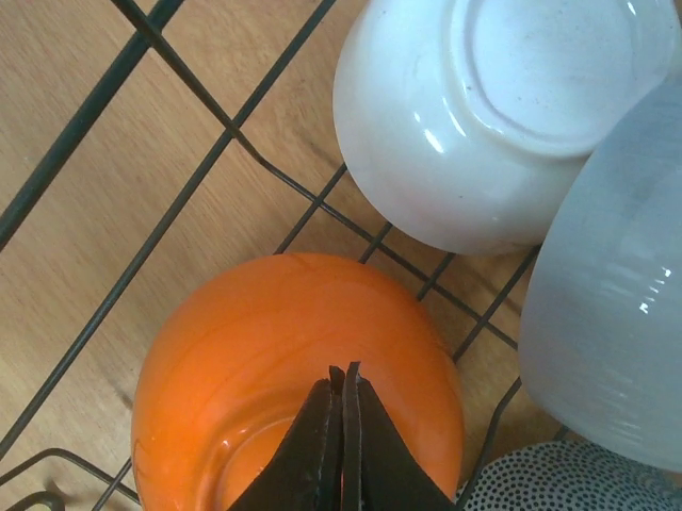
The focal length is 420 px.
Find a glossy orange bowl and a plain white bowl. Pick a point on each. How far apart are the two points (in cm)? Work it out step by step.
Glossy orange bowl: pixel (236, 361), depth ≈ 10.9 cm
Plain white bowl: pixel (600, 343), depth ≈ 10.4 cm
Offset in the image plane ≈ 9.2 cm
Depth offset = 10.9 - 10.4 = 0.5 cm
Distance = √(offset in the image plane² + depth offset²) = √(9.2² + 0.5²) = 9.2 cm
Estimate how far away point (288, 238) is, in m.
0.18
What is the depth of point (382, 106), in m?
0.12
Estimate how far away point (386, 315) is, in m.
0.13
